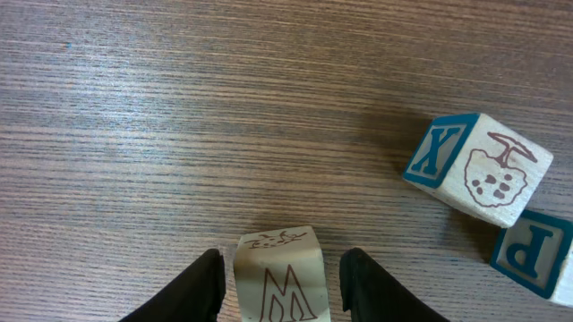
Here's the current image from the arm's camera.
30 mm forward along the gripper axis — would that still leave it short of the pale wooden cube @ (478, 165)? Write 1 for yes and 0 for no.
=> 0
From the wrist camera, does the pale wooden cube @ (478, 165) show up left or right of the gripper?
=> right
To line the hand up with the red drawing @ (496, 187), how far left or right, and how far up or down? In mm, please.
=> right 72 mm / up 21 mm
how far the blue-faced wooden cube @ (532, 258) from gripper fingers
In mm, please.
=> 97 mm
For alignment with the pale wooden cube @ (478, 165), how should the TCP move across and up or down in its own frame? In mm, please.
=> right 65 mm / up 28 mm
